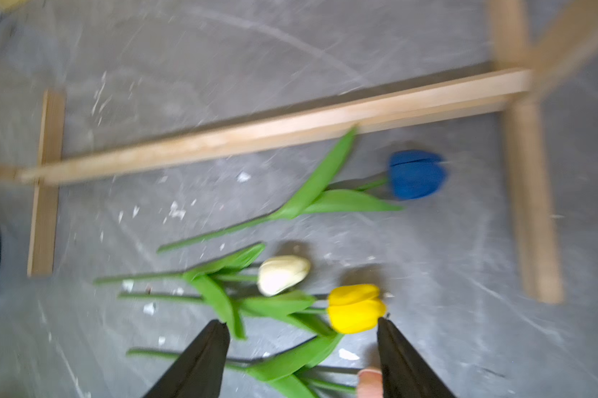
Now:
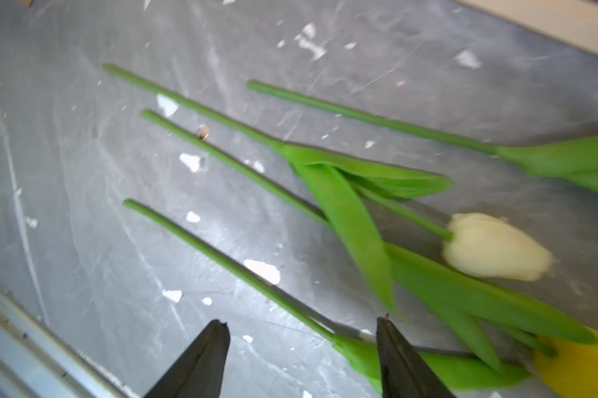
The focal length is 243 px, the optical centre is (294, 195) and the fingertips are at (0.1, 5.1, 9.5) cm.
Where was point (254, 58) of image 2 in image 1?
[156, 235]
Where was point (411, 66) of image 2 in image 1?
[222, 195]
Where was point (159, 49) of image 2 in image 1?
[115, 257]
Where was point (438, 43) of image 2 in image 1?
[228, 177]
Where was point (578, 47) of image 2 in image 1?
[284, 143]
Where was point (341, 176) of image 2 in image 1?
[208, 276]
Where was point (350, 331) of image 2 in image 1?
[258, 359]
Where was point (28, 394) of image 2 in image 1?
out of view
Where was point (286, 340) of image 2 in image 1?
[232, 386]
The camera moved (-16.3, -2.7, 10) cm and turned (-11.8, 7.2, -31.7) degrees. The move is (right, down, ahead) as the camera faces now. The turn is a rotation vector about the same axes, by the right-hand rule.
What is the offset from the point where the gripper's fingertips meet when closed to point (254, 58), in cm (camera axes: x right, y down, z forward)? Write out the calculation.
In image 1: (156, 235)
Lens distortion: small
Corrected for the turn = (156, 235) rotated by (11.8, -7.2, 31.7) degrees = (124, 93)
Parallax in x = 124 - 254 = -130 px
Pixels from centre = 124 - 294 = -170 px
Depth = (focal length · move right - pixels from centre · move ahead) / parallax = (243 · (-16.3) - (-170) · 10) / (-130) = (-3960.9 - (-1700)) / (-130) = -2260.9 / (-130) = 17.4 cm
Right of the camera ≈ -2.9 cm
Down from the camera ≈ -9.2 cm
From the fingertips = (right, down, depth) - fingertips = (-2.9, -9.2, 17.4) - (0.1, 5.1, 9.5) = (-3.0, -14.3, 7.9) cm
If I closed now, would that point be between the fingertips? no
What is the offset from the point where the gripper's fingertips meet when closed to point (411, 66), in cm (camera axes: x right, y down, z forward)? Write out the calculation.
In image 1: (222, 195)
Lens distortion: small
Corrected for the turn = (222, 195) rotated by (11.8, -7.2, 31.7) degrees = (211, 95)
Parallax in x = 211 - 411 = -200 px
Pixels from centre = 211 - 294 = -83 px
Depth = (focal length · move right - pixels from centre · move ahead) / parallax = (243 · (-16.3) - (-83) · 10) / (-200) = (-3960.9 - (-830)) / (-200) = -3130.9 / (-200) = 15.7 cm
Right of the camera ≈ 7.6 cm
Down from the camera ≈ -7.8 cm
From the fingertips = (right, down, depth) - fingertips = (7.6, -7.8, 15.7) - (0.1, 5.1, 9.5) = (7.5, -12.9, 6.2) cm
If I closed now, would that point be between the fingertips? no
